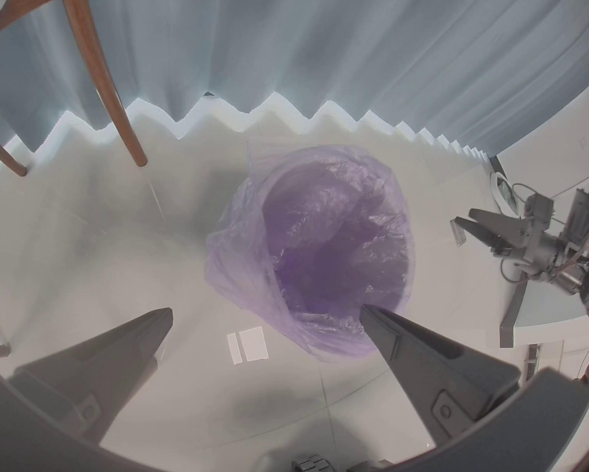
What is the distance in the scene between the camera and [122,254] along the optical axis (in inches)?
12.40

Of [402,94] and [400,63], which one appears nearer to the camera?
[400,63]

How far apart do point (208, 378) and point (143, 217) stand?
35.0 centimetres

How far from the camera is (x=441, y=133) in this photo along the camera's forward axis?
890mm

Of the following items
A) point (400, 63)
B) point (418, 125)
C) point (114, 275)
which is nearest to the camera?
point (114, 275)

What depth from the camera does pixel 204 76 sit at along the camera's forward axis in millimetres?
370

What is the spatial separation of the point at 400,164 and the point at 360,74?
376 mm

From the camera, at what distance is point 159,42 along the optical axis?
20.7 cm

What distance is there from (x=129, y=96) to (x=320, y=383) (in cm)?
82.1

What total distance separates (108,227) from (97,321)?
19.4 centimetres

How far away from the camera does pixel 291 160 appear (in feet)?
0.69

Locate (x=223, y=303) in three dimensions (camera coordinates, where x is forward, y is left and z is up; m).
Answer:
(0.376, 0.136, -0.136)

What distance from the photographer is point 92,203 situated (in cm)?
30.2

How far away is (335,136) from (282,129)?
7.57 inches

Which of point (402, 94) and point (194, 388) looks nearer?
point (194, 388)

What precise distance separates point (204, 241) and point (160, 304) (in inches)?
6.02

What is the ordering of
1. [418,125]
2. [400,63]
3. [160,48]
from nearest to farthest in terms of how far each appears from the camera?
[160,48] < [400,63] < [418,125]

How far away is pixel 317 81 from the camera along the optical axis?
1.433 feet

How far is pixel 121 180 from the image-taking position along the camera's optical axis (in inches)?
13.39

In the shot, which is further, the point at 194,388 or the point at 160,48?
the point at 194,388

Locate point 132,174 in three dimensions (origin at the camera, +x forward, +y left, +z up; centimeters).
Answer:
(35.3, 36.4, 13.3)

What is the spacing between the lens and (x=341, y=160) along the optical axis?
232 millimetres

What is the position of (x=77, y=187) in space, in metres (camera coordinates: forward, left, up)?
(0.290, 0.486, 0.097)
